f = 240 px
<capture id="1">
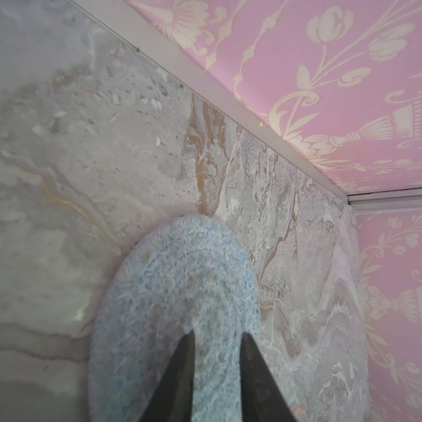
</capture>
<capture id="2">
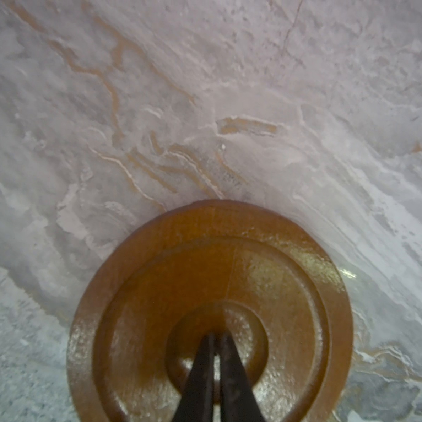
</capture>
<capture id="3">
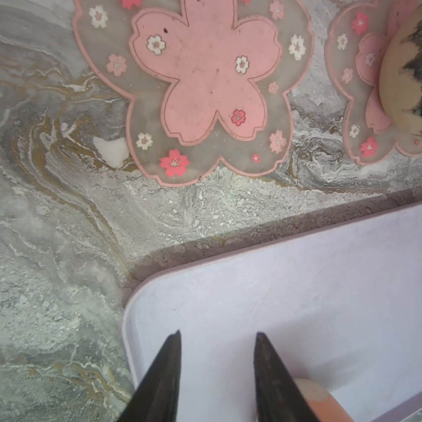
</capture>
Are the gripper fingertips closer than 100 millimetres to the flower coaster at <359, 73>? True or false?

false

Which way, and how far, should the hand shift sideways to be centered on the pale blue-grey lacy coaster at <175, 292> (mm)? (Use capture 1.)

left 18

